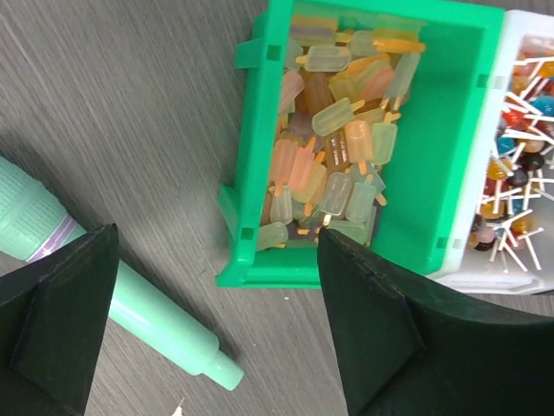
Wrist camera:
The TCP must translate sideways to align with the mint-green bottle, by 4.6 in left.
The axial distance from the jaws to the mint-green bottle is 2.2 in.
